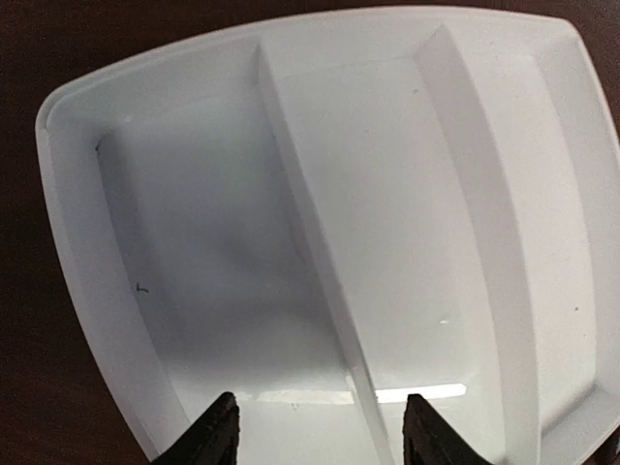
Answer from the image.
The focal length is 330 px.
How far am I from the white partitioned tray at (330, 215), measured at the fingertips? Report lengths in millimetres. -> 78
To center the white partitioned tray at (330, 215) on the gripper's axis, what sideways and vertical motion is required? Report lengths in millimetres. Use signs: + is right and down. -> [3, -40]
